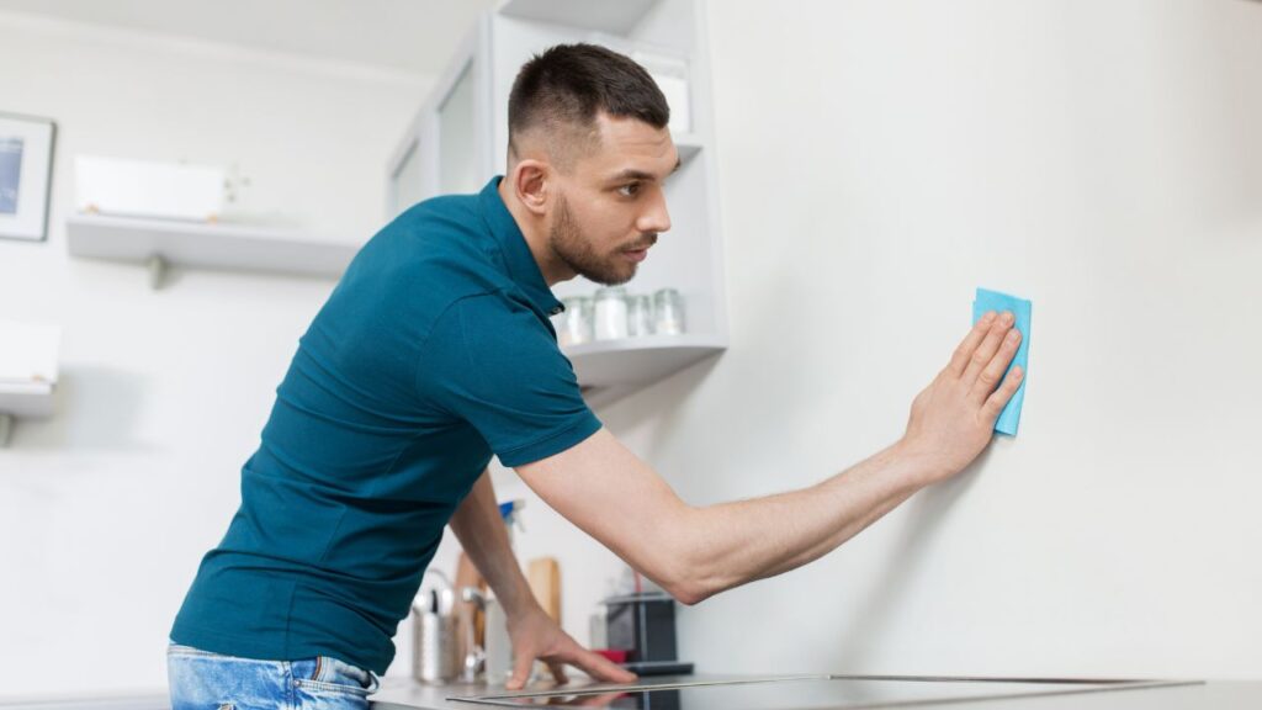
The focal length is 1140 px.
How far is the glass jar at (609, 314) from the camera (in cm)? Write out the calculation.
Endpoints: (611, 287), (611, 340)
Actual size ≈ 8.5 cm
Apparent size = 340 − 287 = 53 px
Depth = focal length × actual size ÷ apparent size = 1140 × 8.5 ÷ 53 = 182.8 cm
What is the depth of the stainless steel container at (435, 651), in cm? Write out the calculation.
Endpoints: (434, 612), (436, 685)
Actual size ≈ 13.4 cm
Apparent size = √((436 − 434)² + (685 − 612)²) = 73 px
Depth = focal length × actual size ÷ apparent size = 1140 × 13.4 ÷ 73 = 209.3 cm
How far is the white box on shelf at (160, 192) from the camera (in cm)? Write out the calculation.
Endpoints: (74, 183), (228, 195)
Actual size ≈ 33.6 cm
Apparent size = √((228 − 74)² + (195 − 183)²) = 154 px
Depth = focal length × actual size ÷ apparent size = 1140 × 33.6 ÷ 154 = 248.7 cm
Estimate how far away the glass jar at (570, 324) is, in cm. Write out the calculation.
Endpoints: (572, 296), (572, 346)
Actual size ≈ 8.1 cm
Apparent size = 346 − 296 = 50 px
Depth = focal length × actual size ÷ apparent size = 1140 × 8.1 ÷ 50 = 184.7 cm
